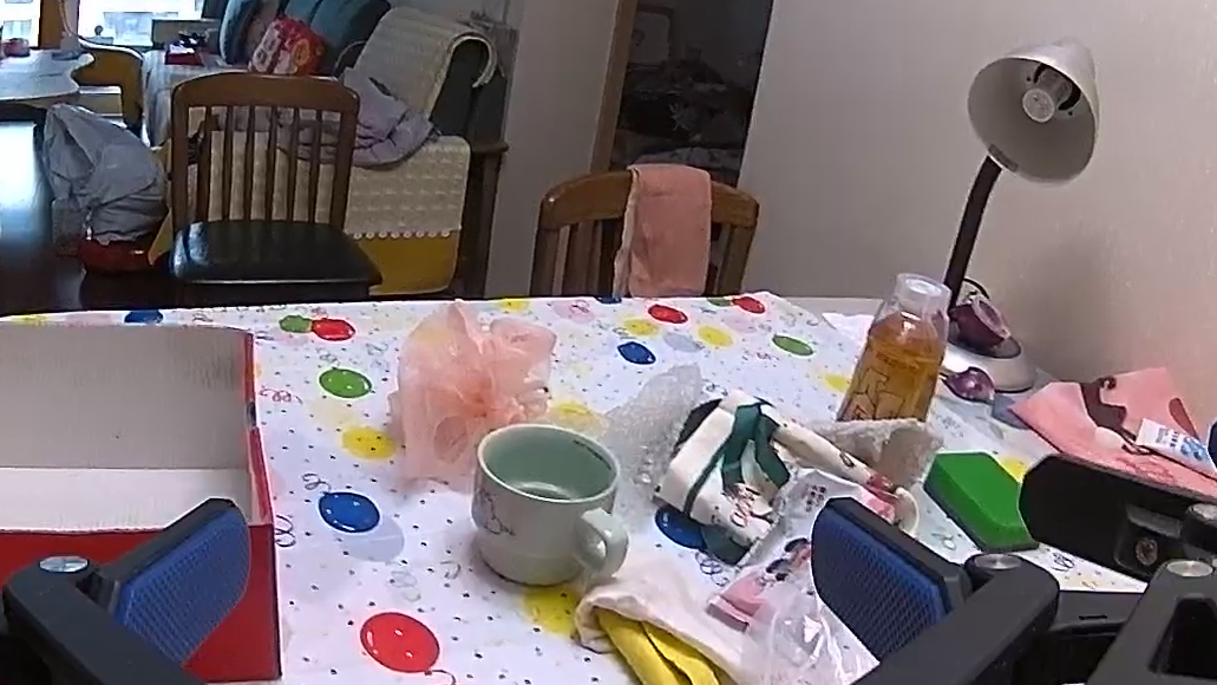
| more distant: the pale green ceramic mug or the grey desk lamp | The grey desk lamp |
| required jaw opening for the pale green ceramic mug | 0.08 m |
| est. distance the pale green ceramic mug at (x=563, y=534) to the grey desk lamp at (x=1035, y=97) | 0.64 m |
